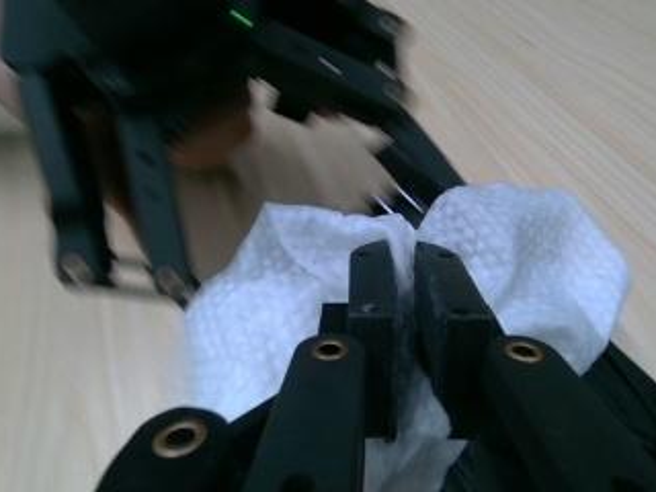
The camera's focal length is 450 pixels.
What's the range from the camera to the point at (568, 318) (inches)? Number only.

3.6

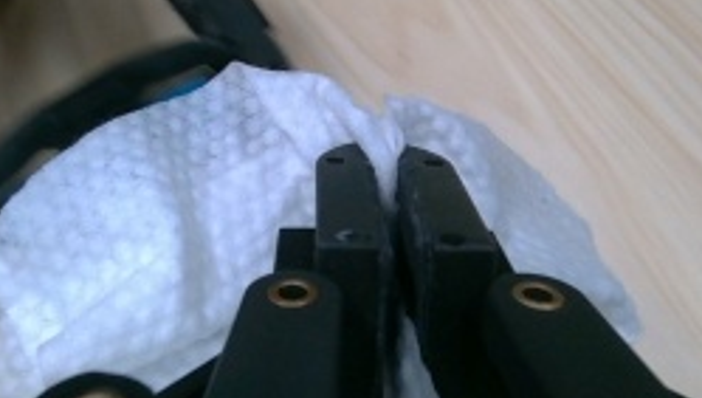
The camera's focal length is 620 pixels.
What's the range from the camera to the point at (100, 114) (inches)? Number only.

4.8

